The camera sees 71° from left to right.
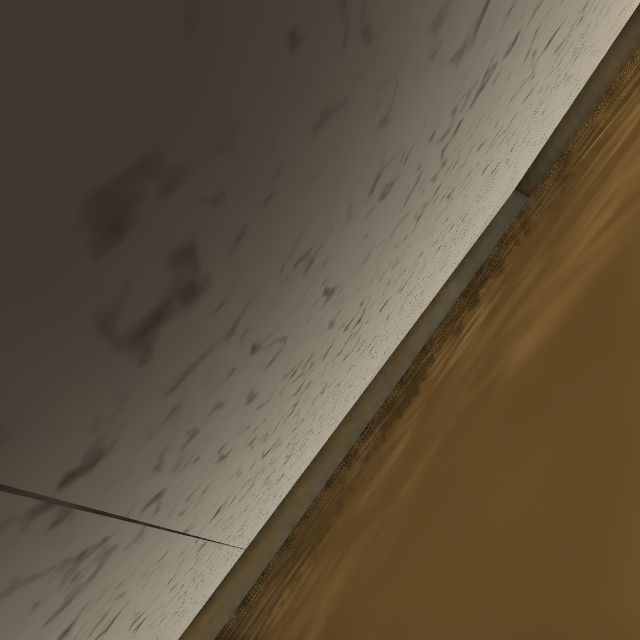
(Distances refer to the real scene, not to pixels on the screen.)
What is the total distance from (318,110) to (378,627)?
0.502 ft

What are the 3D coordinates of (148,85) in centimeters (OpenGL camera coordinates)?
(-3.6, 4.9, -9.5)

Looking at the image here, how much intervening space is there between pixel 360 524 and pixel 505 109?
20.66 inches

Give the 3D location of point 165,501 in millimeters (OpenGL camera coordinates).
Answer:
(-105, -123, -306)

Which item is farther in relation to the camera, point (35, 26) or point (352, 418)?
point (352, 418)

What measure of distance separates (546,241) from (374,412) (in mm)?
1800

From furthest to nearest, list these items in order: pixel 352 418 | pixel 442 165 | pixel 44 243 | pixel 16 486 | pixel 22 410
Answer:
pixel 352 418, pixel 442 165, pixel 16 486, pixel 22 410, pixel 44 243

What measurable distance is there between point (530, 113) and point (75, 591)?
2.911 feet

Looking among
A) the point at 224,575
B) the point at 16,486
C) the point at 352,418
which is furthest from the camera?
the point at 352,418

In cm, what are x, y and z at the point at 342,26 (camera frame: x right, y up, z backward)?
(0.7, 9.2, -14.2)

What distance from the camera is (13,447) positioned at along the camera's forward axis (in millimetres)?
130

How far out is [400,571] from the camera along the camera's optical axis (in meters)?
0.070

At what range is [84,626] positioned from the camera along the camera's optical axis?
327 millimetres

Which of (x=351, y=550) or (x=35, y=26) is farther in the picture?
(x=351, y=550)

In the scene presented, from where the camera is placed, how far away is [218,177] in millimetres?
135

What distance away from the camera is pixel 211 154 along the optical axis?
0.126 m

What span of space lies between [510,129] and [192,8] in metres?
0.698

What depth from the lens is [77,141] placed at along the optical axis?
0.089 meters

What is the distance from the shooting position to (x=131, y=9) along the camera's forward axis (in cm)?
8.2

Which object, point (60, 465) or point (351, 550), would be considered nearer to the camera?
point (351, 550)

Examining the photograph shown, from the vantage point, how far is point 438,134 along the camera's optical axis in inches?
12.88

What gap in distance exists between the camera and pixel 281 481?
1.090 metres

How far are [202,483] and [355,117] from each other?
0.304 m
